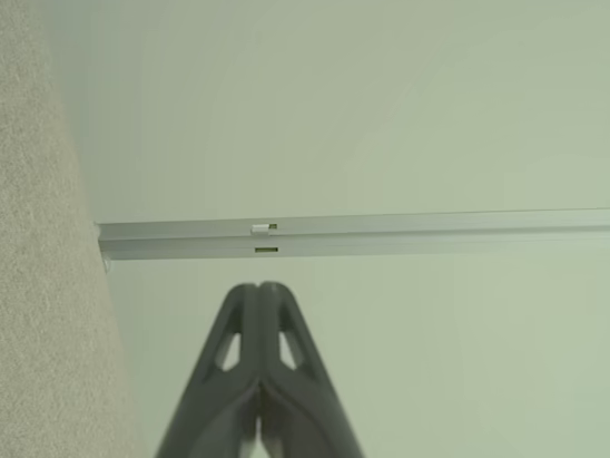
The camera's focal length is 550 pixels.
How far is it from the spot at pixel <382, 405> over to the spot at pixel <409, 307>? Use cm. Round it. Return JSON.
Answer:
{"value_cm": 20}
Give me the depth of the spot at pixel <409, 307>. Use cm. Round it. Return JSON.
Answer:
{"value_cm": 82}
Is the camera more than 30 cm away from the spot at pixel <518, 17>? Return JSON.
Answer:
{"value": true}
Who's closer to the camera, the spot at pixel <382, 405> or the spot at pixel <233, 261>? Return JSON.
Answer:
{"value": "spot at pixel <233, 261>"}
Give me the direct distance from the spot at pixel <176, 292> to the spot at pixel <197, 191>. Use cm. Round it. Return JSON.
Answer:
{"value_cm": 18}
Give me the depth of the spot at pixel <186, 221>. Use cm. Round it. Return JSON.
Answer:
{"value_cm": 76}
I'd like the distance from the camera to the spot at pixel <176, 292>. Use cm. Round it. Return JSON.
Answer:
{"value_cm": 82}
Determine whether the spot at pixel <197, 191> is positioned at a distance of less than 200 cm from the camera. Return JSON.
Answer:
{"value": true}
